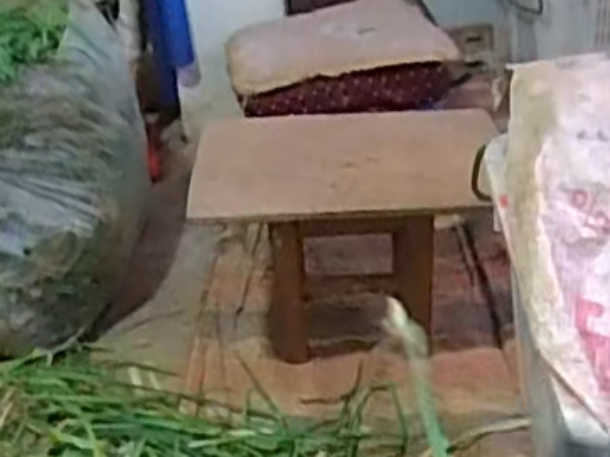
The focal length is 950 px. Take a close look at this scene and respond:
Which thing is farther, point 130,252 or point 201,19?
point 201,19

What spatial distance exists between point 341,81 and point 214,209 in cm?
56.9

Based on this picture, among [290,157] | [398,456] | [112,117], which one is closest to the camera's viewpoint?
[398,456]

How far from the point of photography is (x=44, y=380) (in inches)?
51.93

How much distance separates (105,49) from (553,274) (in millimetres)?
980

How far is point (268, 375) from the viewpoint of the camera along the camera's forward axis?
132.5 cm

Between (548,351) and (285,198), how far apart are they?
0.552 meters

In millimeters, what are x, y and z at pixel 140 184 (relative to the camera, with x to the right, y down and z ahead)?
(-270, -72, 1551)

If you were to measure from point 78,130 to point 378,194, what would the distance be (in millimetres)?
467

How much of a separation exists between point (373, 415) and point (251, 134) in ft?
1.410

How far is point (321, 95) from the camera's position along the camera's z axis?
5.324 ft

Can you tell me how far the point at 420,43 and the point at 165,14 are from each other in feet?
1.812

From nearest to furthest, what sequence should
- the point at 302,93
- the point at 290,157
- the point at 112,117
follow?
the point at 290,157, the point at 112,117, the point at 302,93

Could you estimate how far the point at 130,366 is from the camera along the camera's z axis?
1375 mm

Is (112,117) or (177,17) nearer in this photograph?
(112,117)

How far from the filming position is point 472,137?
1.308 metres

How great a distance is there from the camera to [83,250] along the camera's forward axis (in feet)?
4.618

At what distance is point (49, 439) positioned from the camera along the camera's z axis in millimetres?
1174

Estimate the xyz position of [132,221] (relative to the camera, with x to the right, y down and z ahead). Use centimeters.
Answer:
(-27.0, -1.1, 147.8)

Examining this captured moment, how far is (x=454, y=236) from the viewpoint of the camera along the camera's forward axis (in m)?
1.611

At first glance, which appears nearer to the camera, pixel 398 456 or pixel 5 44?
pixel 398 456

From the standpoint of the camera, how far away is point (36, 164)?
4.328 feet

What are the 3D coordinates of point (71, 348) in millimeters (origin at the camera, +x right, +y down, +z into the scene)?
(-355, 182, 1431)
